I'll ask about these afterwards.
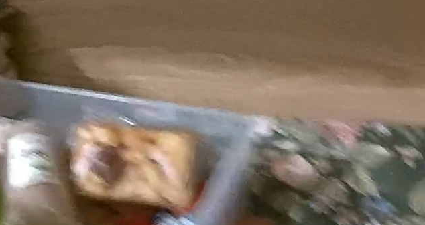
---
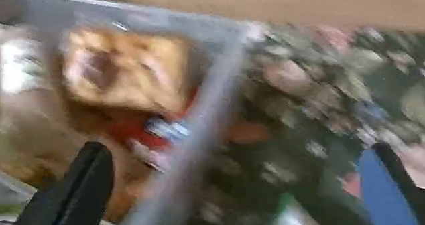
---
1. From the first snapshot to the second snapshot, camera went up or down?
down
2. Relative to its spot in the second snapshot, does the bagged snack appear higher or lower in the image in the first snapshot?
lower
